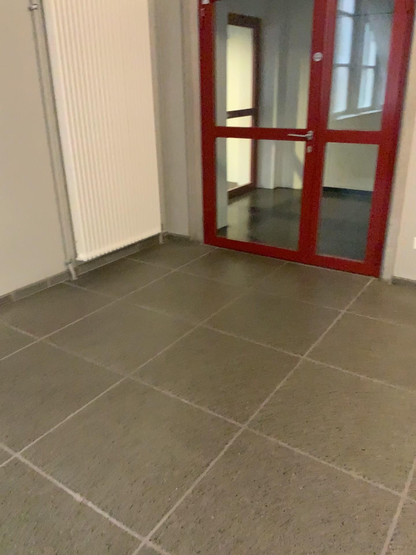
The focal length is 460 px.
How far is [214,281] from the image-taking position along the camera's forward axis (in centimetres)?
366

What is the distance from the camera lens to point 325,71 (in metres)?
3.45

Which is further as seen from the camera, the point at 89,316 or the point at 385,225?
the point at 385,225

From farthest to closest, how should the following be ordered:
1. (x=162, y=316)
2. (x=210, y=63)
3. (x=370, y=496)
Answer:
(x=210, y=63) → (x=162, y=316) → (x=370, y=496)

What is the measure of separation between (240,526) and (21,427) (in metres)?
1.09

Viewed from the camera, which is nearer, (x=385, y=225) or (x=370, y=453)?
(x=370, y=453)

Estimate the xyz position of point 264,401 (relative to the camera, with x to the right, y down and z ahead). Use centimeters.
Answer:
(28, 63, 226)

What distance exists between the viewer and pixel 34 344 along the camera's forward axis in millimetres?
2793

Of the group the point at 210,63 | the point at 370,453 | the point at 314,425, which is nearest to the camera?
the point at 370,453

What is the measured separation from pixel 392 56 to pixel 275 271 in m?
1.76

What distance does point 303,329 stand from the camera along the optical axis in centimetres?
291

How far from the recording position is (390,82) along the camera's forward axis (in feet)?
10.4

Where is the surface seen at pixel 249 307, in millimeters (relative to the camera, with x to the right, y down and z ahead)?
(292, 253, 3209)

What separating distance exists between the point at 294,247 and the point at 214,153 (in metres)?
1.13

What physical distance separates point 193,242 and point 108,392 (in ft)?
7.79

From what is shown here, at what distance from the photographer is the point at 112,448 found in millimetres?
1970

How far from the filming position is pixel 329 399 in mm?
2264

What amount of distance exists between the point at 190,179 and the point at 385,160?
1795mm

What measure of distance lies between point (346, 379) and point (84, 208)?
2.36 metres

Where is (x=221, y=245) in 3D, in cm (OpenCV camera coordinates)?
(13, -25, 432)

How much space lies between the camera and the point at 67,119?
333 centimetres

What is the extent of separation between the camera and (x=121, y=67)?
362 centimetres
